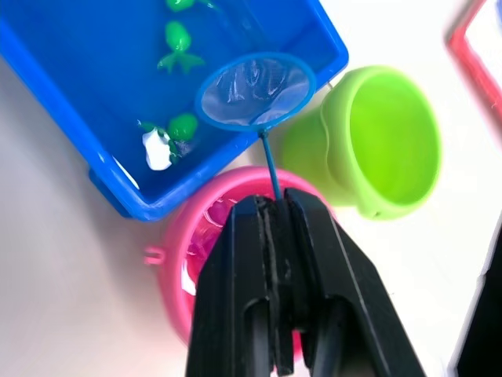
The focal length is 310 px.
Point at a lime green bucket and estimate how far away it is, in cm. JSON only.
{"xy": [386, 113], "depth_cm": 26.5}
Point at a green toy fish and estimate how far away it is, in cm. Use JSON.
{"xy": [178, 39], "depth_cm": 23.0}
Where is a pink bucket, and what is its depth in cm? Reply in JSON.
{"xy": [180, 258], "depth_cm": 16.4}
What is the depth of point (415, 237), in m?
0.361
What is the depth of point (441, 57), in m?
0.410
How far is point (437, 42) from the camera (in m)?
0.408
